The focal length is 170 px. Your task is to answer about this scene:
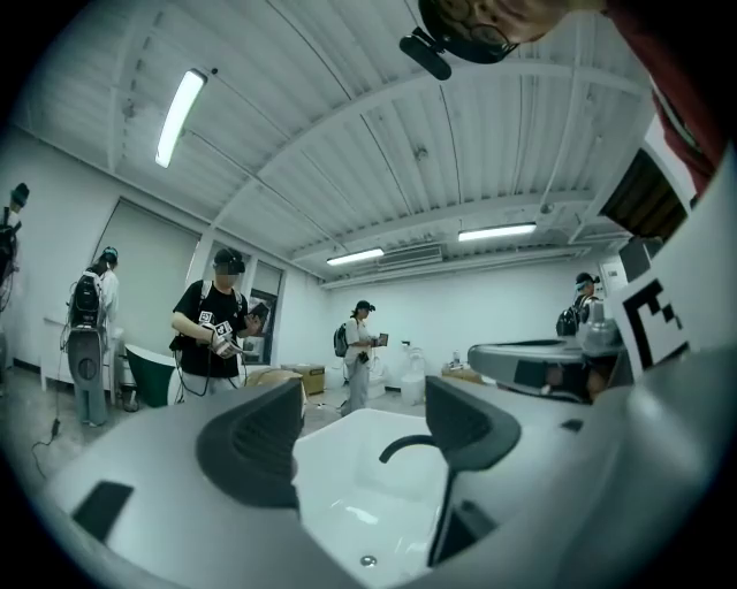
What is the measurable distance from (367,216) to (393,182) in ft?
2.412

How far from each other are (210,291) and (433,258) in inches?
127.69

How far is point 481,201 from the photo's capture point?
6.425ft

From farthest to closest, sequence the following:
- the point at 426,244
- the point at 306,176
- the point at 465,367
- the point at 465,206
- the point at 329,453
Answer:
the point at 426,244, the point at 465,367, the point at 465,206, the point at 306,176, the point at 329,453

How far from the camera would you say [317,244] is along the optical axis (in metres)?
3.253

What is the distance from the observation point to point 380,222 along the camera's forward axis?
2657 millimetres

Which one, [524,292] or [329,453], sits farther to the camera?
[524,292]

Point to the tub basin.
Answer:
[347, 484]

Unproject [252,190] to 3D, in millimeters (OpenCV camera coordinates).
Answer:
(-1549, -1394, 1870)

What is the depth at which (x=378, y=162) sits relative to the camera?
1627 mm

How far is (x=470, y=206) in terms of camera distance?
2028 millimetres

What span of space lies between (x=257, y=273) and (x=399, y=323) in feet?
10.397

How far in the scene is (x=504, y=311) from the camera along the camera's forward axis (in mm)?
2807

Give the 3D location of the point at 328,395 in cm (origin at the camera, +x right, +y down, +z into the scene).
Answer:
(-73.0, 187.7, 290.1)

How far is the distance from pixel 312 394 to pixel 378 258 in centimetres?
294.9

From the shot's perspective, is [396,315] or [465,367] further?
[396,315]

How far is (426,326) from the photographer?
11.298 feet

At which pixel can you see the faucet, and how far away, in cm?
(402,441), 32.6 cm

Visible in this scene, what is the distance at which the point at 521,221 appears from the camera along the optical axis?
219.9 centimetres
